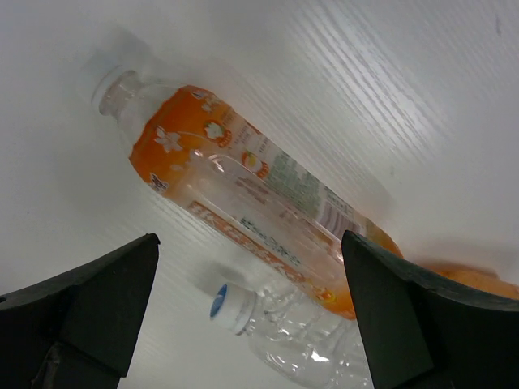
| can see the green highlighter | No. |
